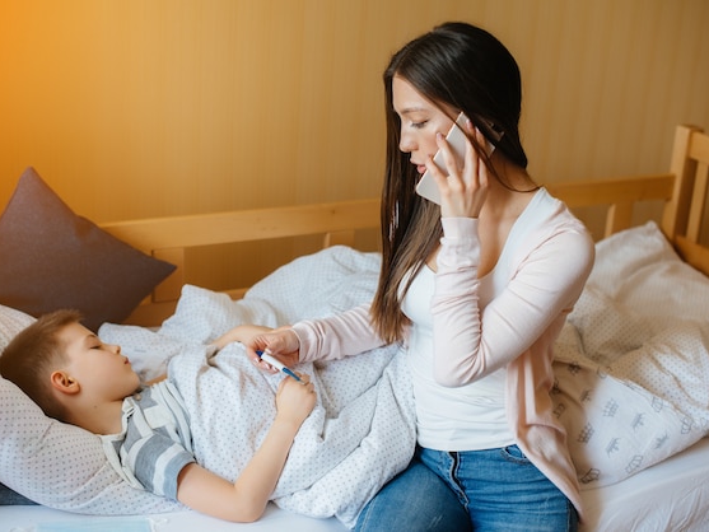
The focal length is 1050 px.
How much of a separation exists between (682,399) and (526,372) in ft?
1.46

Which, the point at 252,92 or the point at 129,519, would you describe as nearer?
the point at 129,519

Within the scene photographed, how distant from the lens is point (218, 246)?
8.33 feet

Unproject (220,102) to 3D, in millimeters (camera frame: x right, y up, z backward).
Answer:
(-304, 372, -2375)

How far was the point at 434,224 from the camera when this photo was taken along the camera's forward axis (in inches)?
64.3

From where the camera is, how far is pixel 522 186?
1.57 m

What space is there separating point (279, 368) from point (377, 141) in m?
1.10

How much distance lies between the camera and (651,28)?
2.84 metres

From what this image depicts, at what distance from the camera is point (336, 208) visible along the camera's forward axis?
2.28 m

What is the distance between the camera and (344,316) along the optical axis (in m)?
1.79

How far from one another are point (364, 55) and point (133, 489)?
4.29 feet

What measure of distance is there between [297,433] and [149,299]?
0.73 metres

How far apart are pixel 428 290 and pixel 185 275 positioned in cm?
108

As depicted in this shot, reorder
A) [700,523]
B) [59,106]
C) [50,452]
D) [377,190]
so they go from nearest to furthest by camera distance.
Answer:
[50,452] < [700,523] < [59,106] < [377,190]

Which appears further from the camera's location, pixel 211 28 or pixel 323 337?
pixel 211 28

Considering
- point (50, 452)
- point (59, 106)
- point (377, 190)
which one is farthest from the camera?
point (377, 190)

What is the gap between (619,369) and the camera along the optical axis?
1.92m

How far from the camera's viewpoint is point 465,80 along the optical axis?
1467mm

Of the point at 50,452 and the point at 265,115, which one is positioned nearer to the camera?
the point at 50,452

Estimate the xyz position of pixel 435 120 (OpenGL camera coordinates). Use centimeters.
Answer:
(12, 21, -150)

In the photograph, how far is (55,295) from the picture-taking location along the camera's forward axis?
1.96 m

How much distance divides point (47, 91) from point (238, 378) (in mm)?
880

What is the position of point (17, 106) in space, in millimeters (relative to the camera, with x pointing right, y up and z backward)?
(-705, 334, -2180)
